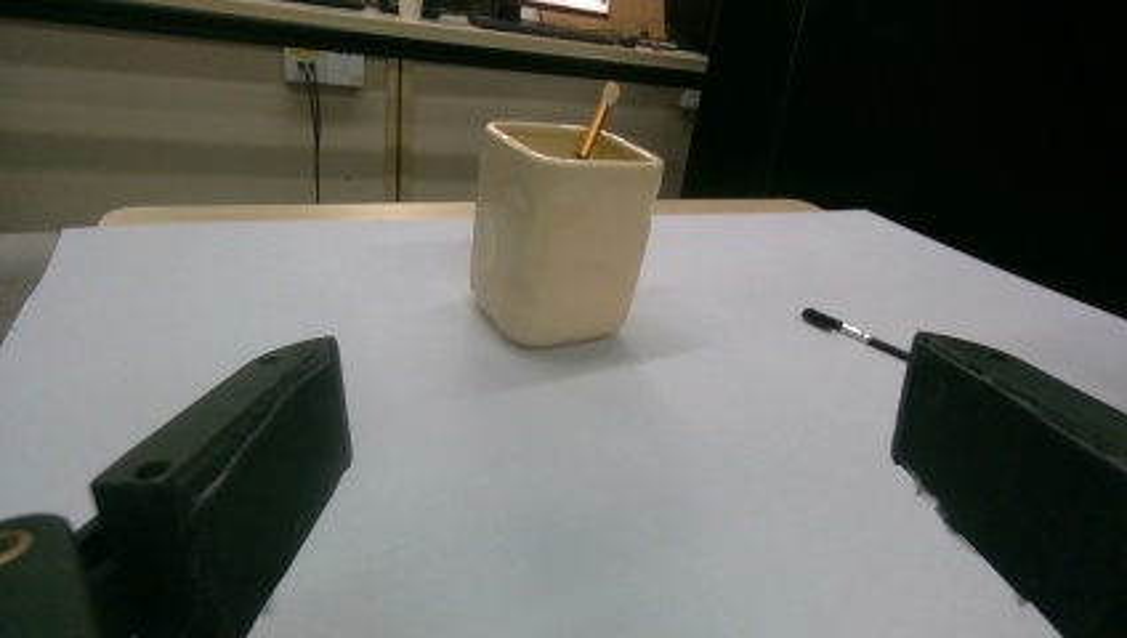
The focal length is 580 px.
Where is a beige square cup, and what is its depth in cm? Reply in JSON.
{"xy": [562, 216], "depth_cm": 28.5}
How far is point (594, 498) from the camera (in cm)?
23.6
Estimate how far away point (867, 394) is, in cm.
34.2
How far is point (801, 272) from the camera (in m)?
0.502
